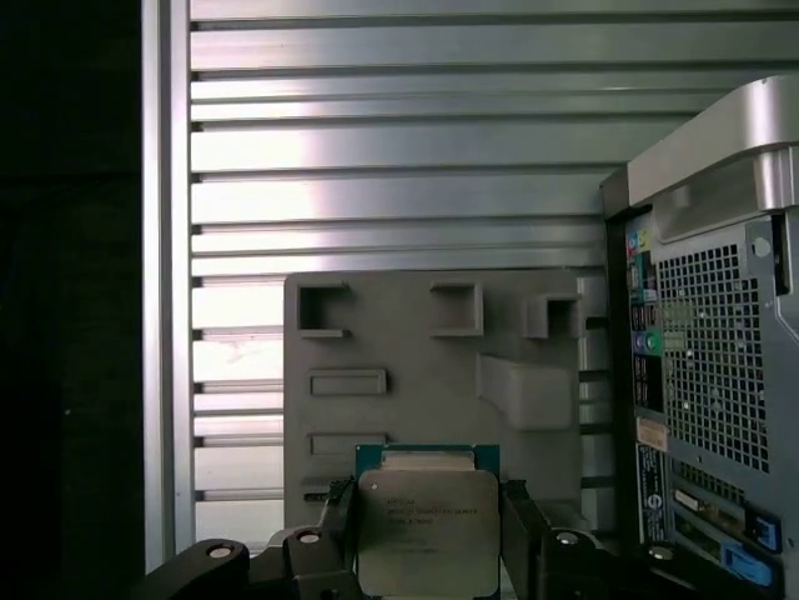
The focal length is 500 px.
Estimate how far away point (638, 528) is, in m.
0.35
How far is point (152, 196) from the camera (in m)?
0.38
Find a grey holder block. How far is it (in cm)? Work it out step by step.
Pixel: (533, 394)
Edge pixels: (518, 429), (529, 363)
Size in the image = sqrt((529 - 518)^2 + (429 - 363)^2) = 67 px
True size: about 3.1 cm
Distance = focal length * true size / size in the image = 500 * 3.1 / 67 = 23.1 cm
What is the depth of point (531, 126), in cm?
38.1
